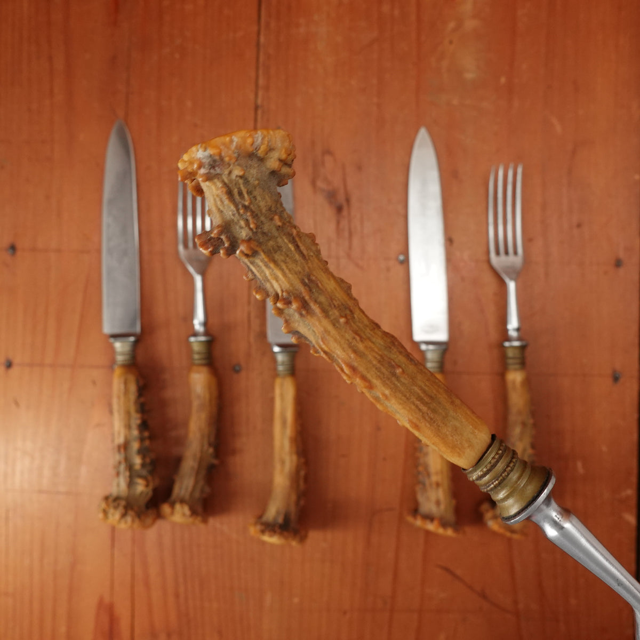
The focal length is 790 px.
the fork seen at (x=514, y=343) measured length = 21.2 centimeters
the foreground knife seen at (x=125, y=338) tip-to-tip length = 23.3 centimeters
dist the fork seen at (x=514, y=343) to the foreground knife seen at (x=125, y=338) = 22.0 centimeters
